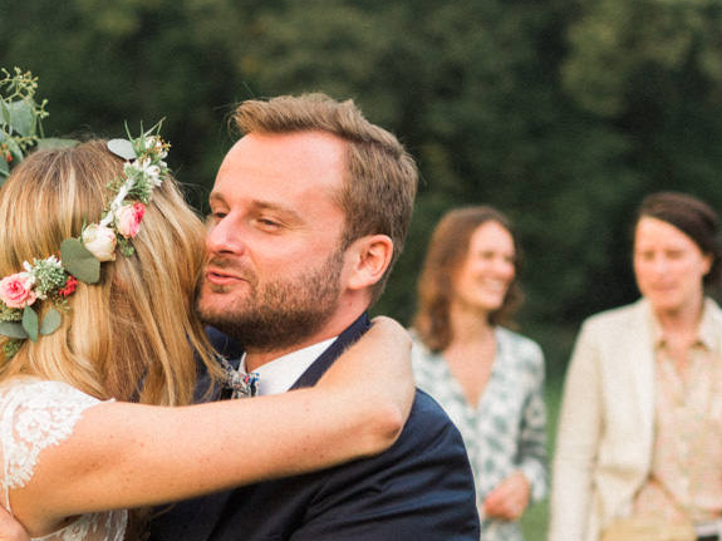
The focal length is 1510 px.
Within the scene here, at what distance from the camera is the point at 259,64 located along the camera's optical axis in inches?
1114

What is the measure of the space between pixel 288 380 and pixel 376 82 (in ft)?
80.7

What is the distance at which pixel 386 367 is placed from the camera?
2.56 metres

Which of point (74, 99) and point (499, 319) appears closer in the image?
point (499, 319)

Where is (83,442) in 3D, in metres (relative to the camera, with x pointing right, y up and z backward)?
(-0.43, -0.26, -2.28)

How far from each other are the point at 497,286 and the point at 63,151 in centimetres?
342

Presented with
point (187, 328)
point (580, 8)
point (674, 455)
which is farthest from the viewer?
point (580, 8)

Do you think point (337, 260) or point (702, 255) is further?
point (702, 255)

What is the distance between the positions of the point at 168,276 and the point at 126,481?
0.42m

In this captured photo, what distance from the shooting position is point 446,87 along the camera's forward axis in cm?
2852

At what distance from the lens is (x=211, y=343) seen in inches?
115

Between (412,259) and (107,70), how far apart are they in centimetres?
775

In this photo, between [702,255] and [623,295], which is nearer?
[702,255]

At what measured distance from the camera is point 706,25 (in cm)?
2730

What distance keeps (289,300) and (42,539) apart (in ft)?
1.97

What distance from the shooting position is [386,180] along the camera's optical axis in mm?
2795

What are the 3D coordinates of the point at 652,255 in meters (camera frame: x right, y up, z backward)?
(1.04, 0.05, -5.59)

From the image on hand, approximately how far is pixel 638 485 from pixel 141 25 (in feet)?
88.6

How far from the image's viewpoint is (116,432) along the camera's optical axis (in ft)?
7.49

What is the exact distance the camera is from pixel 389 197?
2805 millimetres

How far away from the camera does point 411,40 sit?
27417 millimetres

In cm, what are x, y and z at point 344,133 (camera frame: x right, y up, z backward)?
(-3, 25, -275)

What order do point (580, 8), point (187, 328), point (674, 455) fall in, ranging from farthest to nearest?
point (580, 8)
point (674, 455)
point (187, 328)
